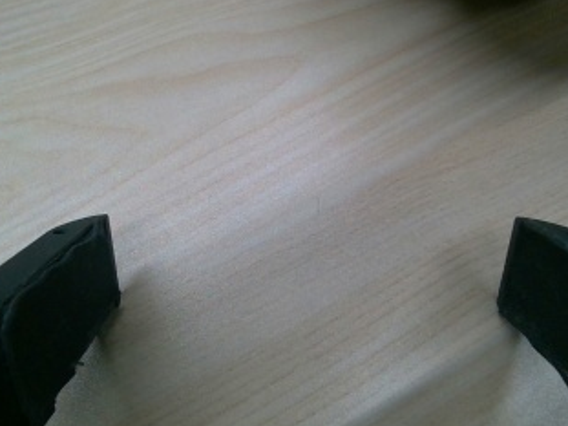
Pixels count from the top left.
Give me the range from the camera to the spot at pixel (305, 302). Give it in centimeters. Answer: 9.9 cm
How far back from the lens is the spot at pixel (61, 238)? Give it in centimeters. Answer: 7.4 cm
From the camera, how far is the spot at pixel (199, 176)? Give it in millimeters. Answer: 114 mm
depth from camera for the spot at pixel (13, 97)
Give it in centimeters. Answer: 12.4 cm
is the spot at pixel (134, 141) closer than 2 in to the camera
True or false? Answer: false
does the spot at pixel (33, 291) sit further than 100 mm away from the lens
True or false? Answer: false
